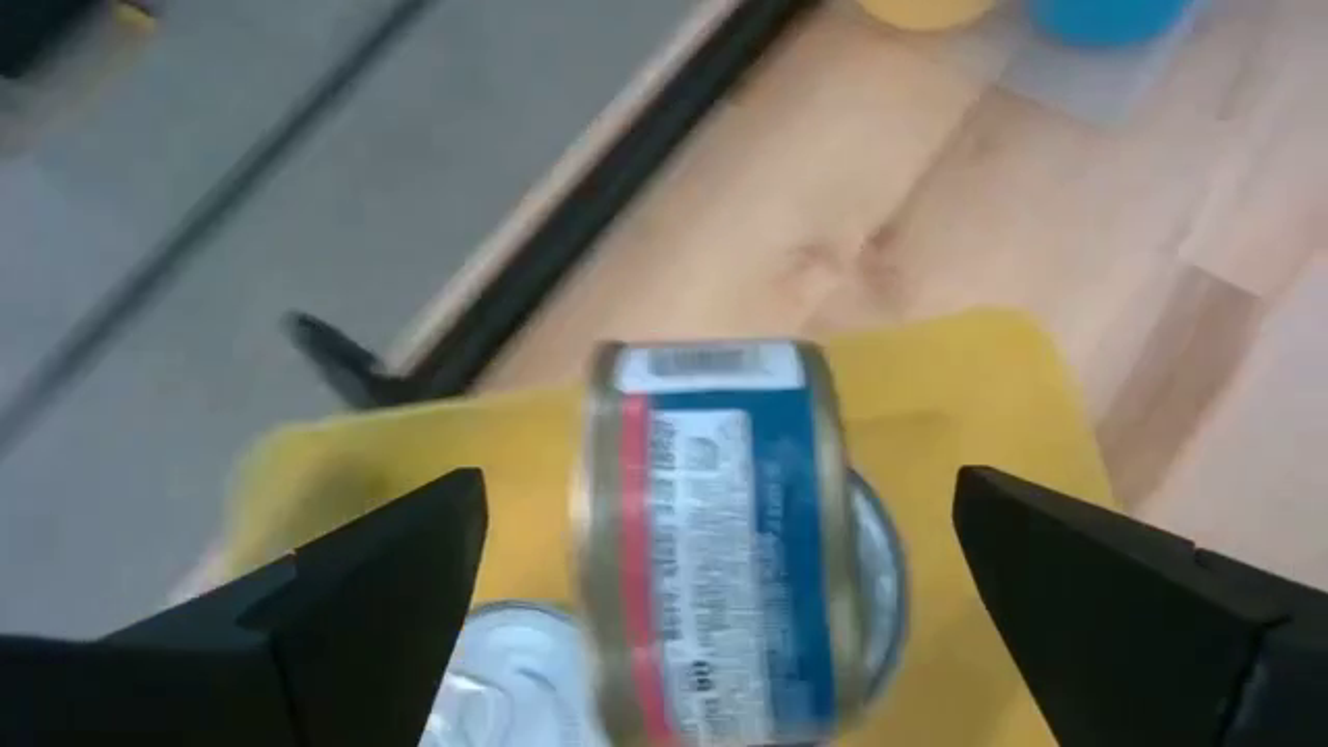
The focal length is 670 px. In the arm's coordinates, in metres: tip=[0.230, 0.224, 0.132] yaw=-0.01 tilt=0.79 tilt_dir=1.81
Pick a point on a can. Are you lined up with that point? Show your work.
Can: pixel (721, 561)
Spot straight below the gripper: (731, 496)
Gap right in the picture ≈ -0.001 m
Gap up in the picture ≈ -0.012 m
Picture right, in the arm's axes = (cos(yaw), sin(yaw)) = (cos(-0.01), sin(-0.01)) = (1.000, -0.010)
Picture up, in the arm's axes = (-sin(yaw), cos(yaw)) = (0.010, 1.000)
Move = gap right * picture right + gap up * picture up = -0.001 * (1.000, -0.010) + (-0.012) * (0.010, 1.000) = (-0.001, -0.012) m
Target = tip + move = (0.230, 0.224) + (-0.001, -0.012) = (0.229, 0.212) m
Length of the move = sqrt((-0.001)^2 + (-0.012)^2) = 0.012 m
Lined up (within 0.02 m)? 0.012 < 0.02, so yes
